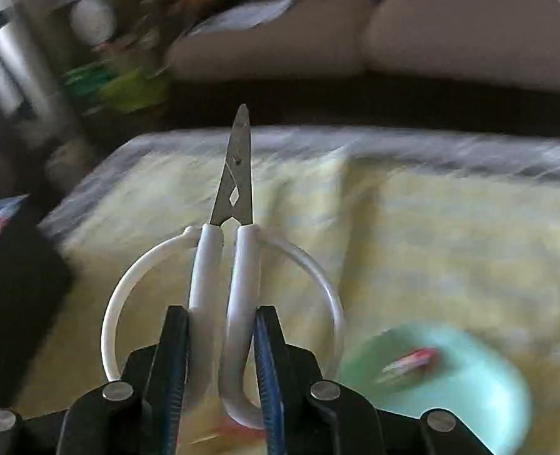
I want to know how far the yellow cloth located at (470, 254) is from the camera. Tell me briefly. The depth is 321 millimetres.
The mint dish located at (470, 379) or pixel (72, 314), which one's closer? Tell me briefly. The mint dish located at (470, 379) is closer to the camera.
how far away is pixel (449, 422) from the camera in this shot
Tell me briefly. Approximately 69 millimetres.
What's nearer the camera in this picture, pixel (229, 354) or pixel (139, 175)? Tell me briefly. Pixel (229, 354) is in front.
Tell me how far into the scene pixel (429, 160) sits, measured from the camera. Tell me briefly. Estimated at 423 millimetres.
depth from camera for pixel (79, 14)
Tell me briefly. About 1448 millimetres from the camera.
